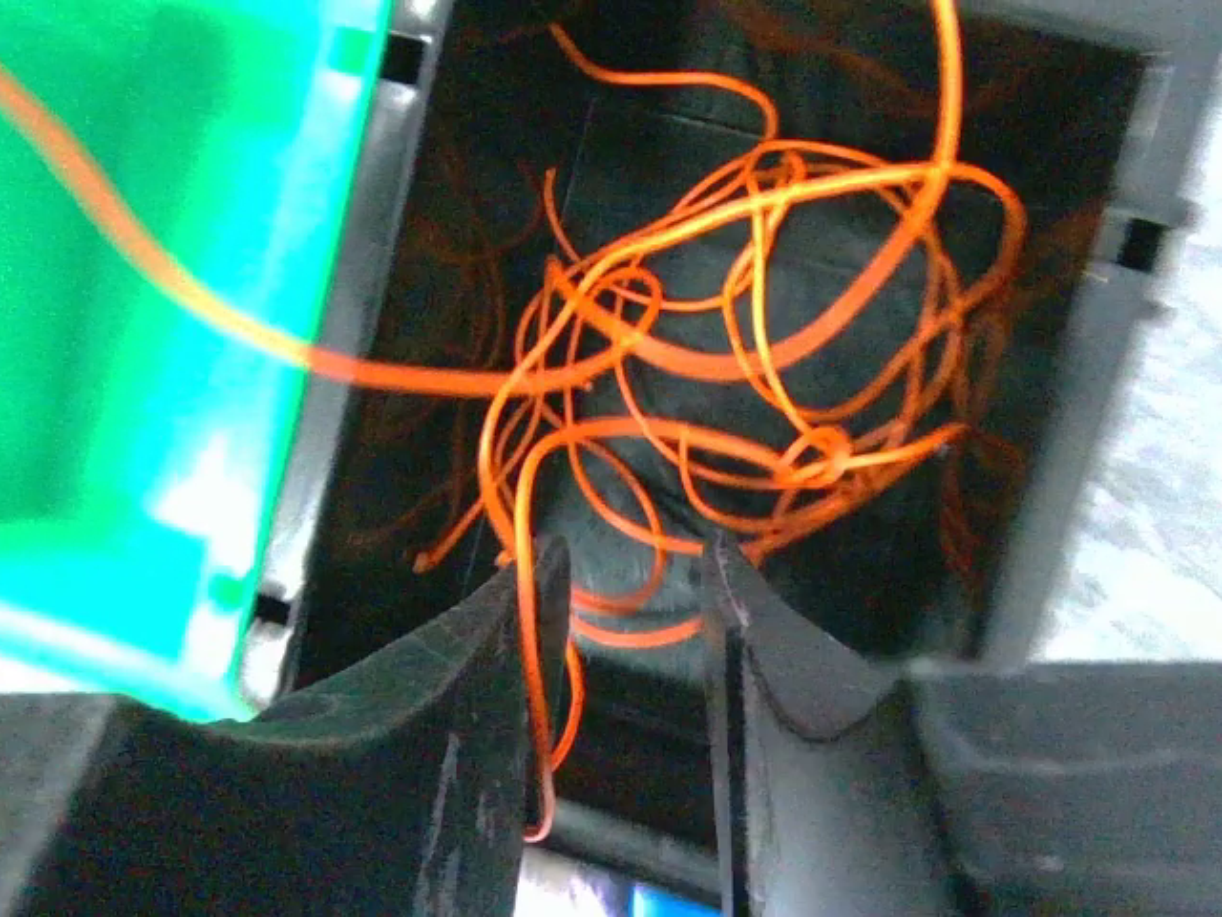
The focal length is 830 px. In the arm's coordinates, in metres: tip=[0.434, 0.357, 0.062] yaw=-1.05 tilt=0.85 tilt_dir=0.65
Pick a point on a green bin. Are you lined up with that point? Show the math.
Green bin: pixel (69, 428)
Where the gripper would land if it went straight down: (674, 524)
Gap right in the image ≈ -0.164 m
Gap up in the image ≈ 0.023 m
Image right, in the arm's axes = (cos(yaw), sin(yaw)) = (cos(-1.05), sin(-1.05)) = (0.498, -0.867)
Image up, in the arm's axes = (-sin(yaw), cos(yaw)) = (0.867, 0.498)
Move = gap right × image right + gap up × image up = -0.164 × (0.498, -0.867) + 0.023 × (0.867, 0.498) = (-0.062, 0.154) m
Goal = tip + move = (0.434, 0.357) + (-0.062, 0.154) = (0.372, 0.511) m
Length of the move = √((-0.062)² + 0.154²) = 0.166 m
Lined up (within 0.02 m)? 0.166 ≥ 0.02, so no
